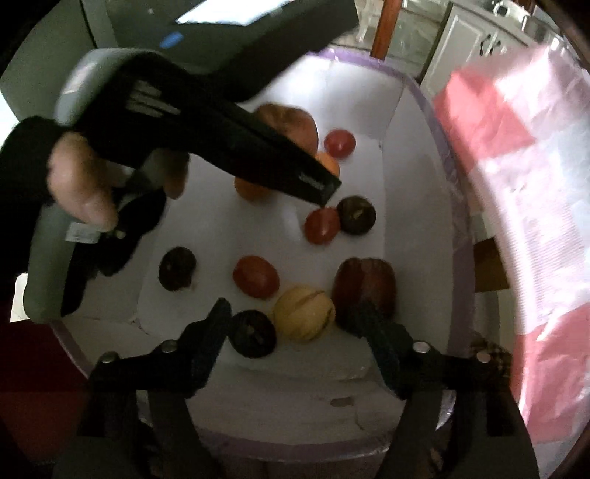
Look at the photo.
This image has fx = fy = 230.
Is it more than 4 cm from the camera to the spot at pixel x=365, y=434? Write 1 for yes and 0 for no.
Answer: 1
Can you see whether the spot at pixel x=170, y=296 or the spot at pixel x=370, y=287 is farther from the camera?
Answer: spot at pixel x=170, y=296
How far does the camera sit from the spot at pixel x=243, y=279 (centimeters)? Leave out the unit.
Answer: 18.7
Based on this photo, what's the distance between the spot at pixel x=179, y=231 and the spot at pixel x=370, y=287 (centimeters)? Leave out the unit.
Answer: 19.5
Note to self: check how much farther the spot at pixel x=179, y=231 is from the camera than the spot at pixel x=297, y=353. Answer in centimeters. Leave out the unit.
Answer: 3.3
